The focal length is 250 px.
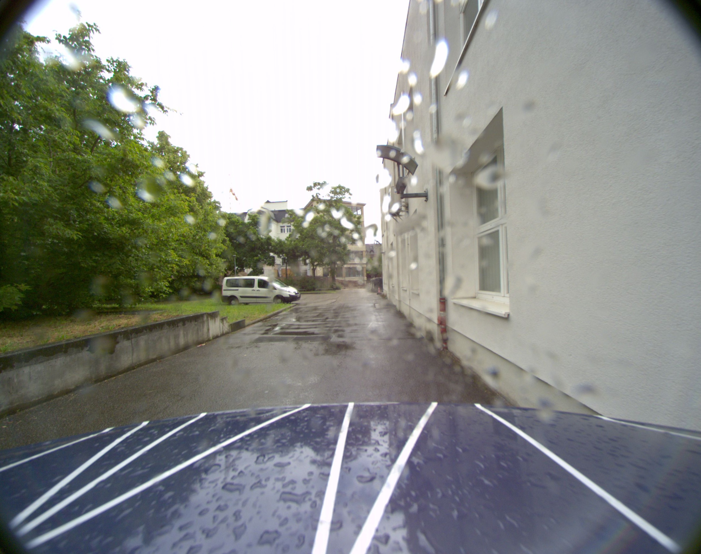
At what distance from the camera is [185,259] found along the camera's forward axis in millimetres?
8363

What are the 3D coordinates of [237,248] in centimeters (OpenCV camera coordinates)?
(-1465, -400, 3147)

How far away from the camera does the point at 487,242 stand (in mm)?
3884

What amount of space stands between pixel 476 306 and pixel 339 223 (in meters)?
29.6

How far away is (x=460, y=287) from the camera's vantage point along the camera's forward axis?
4.33 meters

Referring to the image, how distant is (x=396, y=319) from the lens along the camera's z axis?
933cm

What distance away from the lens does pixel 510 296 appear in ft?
8.35

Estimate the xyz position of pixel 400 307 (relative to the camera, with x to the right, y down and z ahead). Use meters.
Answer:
(2.04, 1.19, 10.36)

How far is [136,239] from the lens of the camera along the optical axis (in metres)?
6.21

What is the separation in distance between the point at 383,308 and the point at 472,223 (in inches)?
339

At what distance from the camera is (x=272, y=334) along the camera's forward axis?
26.1 ft

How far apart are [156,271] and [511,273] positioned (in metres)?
9.39

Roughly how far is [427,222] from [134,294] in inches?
354

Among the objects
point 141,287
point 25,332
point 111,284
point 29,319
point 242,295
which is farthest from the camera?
point 242,295

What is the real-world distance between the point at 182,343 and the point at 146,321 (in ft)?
5.90

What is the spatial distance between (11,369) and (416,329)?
7241mm

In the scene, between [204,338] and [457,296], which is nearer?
[457,296]

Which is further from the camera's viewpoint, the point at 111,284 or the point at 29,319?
the point at 111,284

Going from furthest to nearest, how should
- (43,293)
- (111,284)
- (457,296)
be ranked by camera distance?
(111,284) > (43,293) > (457,296)

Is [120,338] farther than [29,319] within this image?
No

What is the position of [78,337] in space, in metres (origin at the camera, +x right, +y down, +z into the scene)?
(-4.95, 1.05, 4.45)

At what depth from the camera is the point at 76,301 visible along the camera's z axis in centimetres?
613

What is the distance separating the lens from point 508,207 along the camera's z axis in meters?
2.52
